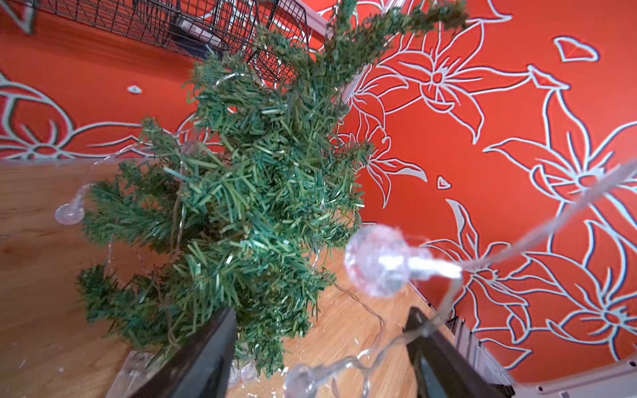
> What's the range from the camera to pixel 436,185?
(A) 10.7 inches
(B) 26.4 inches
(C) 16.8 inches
B
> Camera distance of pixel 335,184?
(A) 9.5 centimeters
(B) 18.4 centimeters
B
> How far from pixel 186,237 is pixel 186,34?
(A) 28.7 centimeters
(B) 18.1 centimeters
A
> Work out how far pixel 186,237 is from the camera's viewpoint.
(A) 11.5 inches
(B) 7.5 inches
B
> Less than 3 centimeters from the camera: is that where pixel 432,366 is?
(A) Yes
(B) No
B
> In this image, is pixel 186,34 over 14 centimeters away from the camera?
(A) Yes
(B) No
A
